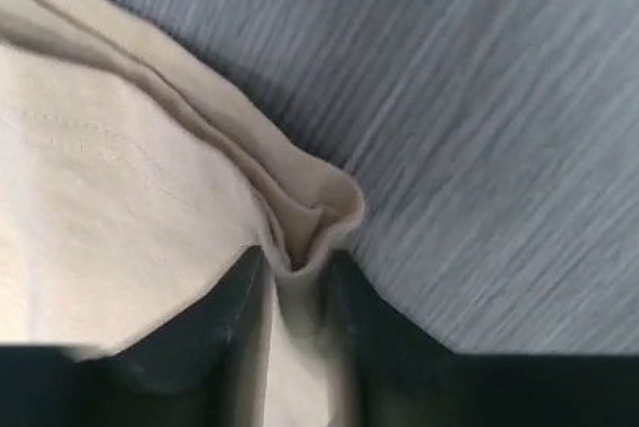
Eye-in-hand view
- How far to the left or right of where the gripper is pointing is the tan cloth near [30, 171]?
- left: 0.078 m
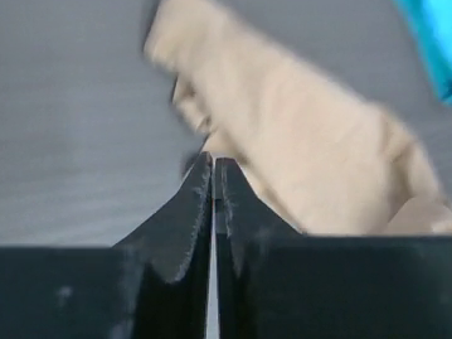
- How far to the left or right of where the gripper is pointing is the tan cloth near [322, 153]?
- right: 0.103 m
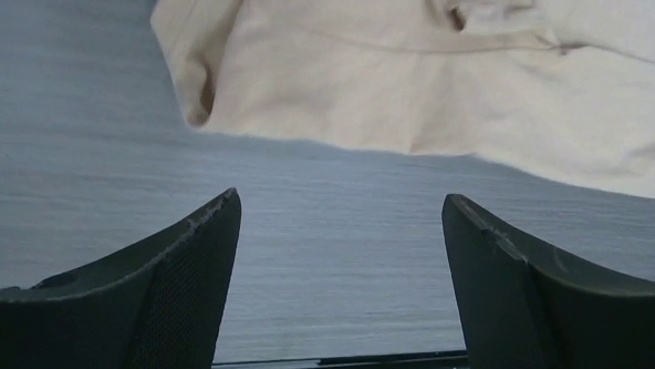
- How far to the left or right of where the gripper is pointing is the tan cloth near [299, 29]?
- left: 0.029 m
